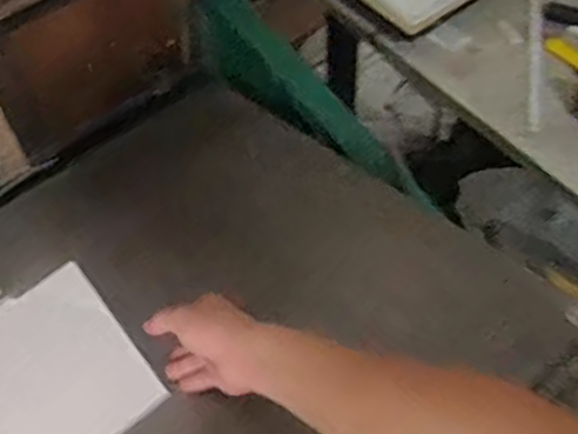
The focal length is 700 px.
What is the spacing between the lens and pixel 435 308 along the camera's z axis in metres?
0.654

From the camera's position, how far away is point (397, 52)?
3.455 feet

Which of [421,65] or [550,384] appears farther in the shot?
[421,65]

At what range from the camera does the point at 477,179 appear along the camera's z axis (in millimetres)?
1708

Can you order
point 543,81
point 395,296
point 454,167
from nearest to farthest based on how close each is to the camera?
1. point 395,296
2. point 543,81
3. point 454,167

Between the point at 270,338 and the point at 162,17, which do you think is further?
the point at 162,17

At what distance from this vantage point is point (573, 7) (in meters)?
1.092

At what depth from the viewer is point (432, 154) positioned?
1766mm

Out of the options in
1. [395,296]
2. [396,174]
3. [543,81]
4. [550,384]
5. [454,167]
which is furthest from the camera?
[454,167]

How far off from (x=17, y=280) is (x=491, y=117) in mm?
675

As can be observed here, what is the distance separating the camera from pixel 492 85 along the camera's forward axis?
1018mm

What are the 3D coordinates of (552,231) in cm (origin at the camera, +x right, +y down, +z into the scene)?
(59.7, 3.0, 162.7)

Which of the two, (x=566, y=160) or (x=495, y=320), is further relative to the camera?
(x=566, y=160)

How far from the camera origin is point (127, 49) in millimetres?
1039

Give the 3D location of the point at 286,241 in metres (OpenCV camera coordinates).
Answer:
(-0.004, 0.028, 0.835)

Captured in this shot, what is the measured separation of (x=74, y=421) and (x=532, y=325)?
1.436 ft

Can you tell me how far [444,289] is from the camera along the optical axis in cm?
65.2

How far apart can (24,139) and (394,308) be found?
665 mm

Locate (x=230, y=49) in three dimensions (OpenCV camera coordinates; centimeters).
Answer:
(-9.1, -26.1, 108.3)

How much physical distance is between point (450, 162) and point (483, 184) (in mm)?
96

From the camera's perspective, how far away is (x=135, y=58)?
105.2 centimetres

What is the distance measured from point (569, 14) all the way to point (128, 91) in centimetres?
69.0

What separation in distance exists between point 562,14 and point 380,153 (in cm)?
41.3
